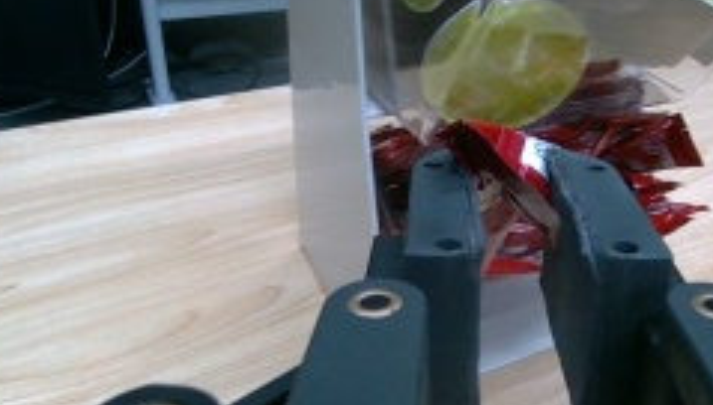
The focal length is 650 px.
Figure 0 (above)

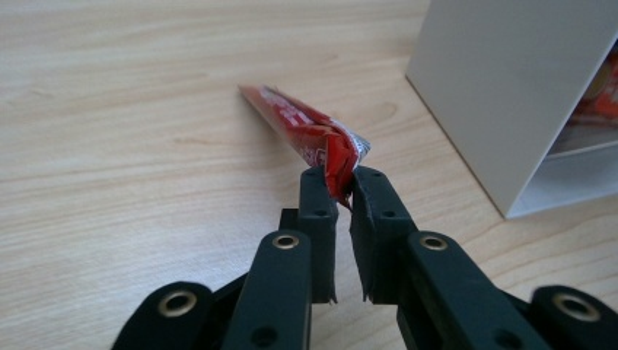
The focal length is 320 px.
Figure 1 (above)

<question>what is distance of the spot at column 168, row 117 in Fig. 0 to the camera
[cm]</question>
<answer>50.6 cm</answer>
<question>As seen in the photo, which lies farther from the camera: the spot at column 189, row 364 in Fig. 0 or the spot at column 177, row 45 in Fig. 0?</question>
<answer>The spot at column 177, row 45 in Fig. 0</answer>
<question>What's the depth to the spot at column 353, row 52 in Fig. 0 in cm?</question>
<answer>23.5 cm</answer>
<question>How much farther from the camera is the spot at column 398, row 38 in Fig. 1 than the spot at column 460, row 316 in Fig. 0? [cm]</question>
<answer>18.7 cm</answer>
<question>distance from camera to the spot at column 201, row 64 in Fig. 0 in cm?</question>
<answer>210.2 cm</answer>
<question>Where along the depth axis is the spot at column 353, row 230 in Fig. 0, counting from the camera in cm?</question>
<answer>28.0 cm</answer>
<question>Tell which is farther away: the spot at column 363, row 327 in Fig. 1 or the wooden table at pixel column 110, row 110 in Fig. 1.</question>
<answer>The wooden table at pixel column 110, row 110 in Fig. 1</answer>
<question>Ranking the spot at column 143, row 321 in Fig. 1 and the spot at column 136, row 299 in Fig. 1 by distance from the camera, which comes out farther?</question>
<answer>The spot at column 136, row 299 in Fig. 1</answer>
